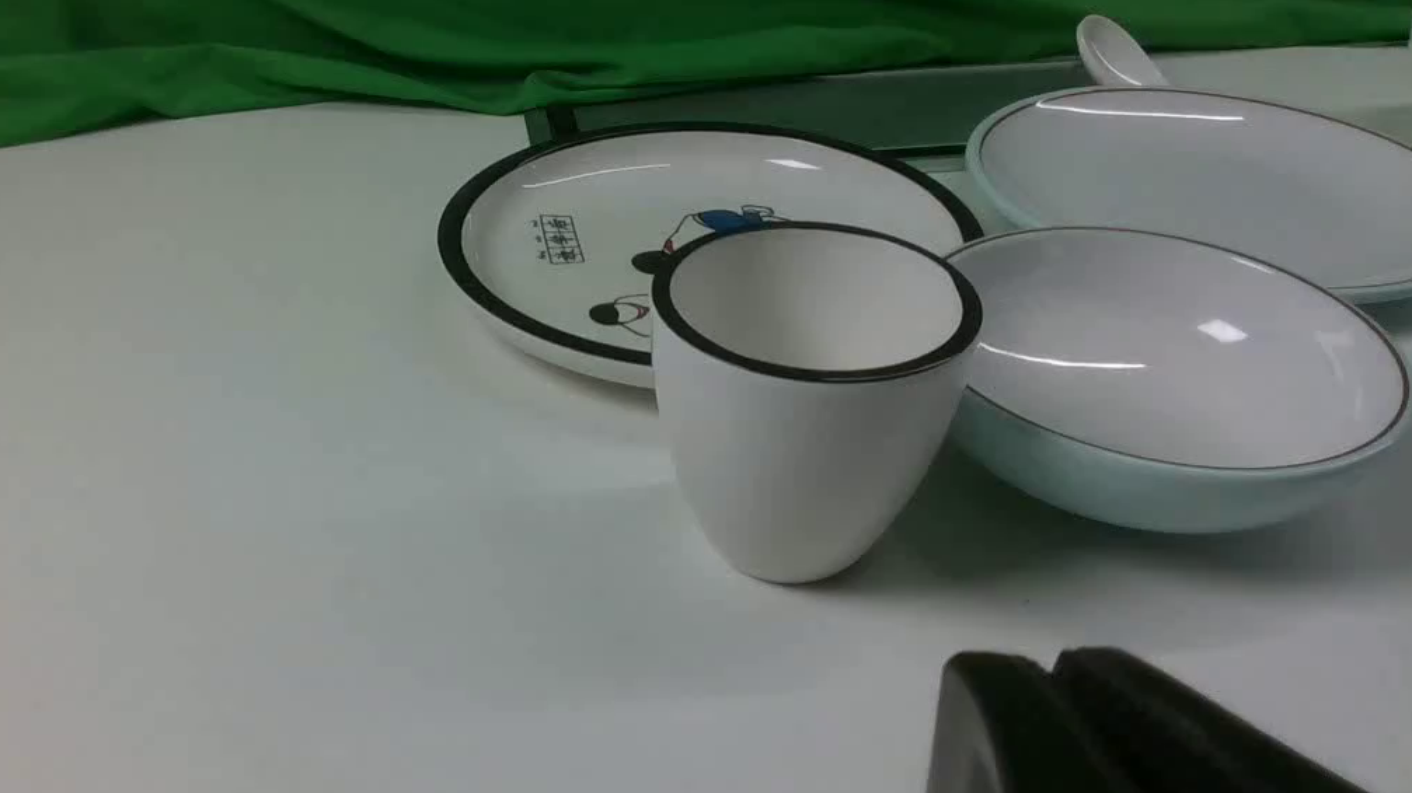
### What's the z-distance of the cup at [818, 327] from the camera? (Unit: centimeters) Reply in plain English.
The cup at [818, 327] is at a depth of 33.2 centimeters.

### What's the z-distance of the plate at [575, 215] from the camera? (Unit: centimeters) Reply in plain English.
The plate at [575, 215] is at a depth of 47.3 centimeters.

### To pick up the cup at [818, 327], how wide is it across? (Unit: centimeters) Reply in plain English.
The width across the cup at [818, 327] works out to 6.7 centimeters.

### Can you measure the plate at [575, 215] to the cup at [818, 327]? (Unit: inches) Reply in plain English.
Measured point to point, the plate at [575, 215] and the cup at [818, 327] are 6.4 inches apart.

